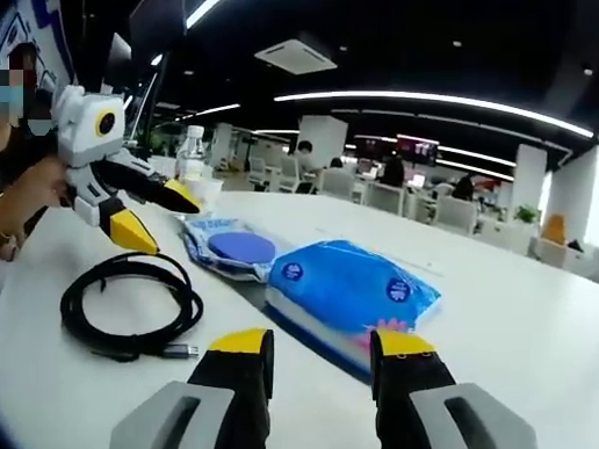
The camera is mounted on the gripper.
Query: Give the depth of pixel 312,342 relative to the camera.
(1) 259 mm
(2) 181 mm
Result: 2
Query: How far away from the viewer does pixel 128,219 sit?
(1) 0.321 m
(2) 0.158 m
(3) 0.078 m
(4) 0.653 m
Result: 2
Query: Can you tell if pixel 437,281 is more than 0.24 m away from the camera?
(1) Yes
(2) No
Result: 1
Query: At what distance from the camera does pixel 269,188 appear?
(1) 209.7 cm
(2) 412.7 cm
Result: 2
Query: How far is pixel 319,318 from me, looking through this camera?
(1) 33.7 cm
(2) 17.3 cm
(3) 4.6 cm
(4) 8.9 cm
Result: 2
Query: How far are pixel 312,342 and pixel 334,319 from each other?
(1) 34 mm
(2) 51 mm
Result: 1
